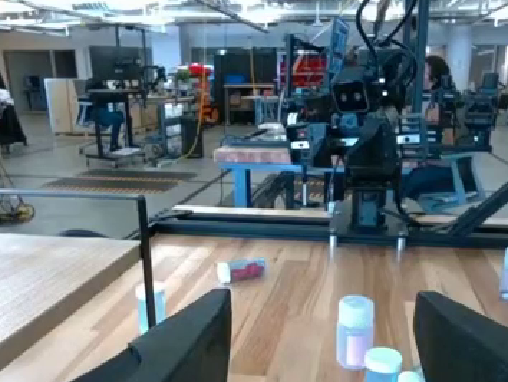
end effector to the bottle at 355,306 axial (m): 0.274
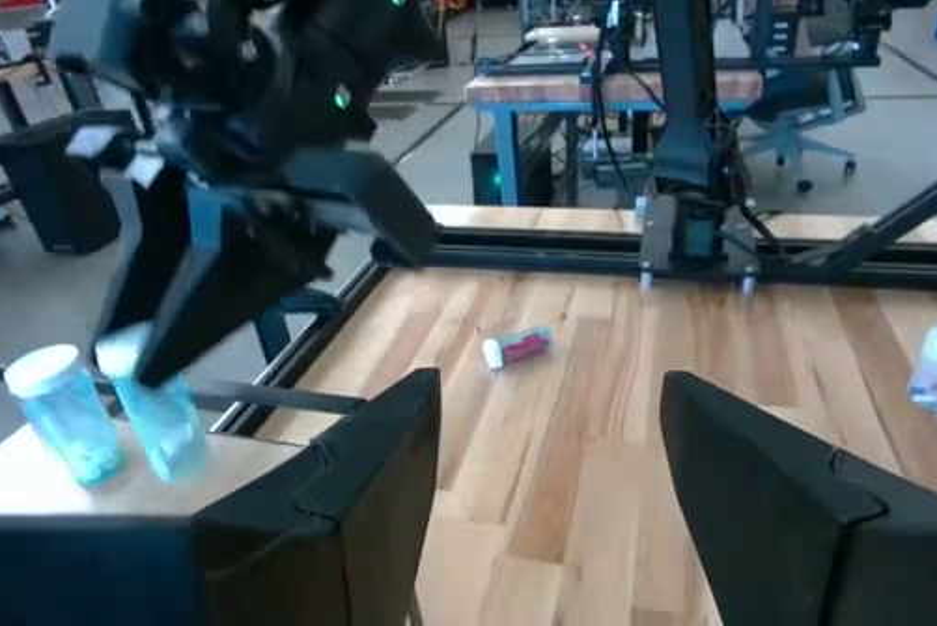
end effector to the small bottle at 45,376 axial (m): 0.125
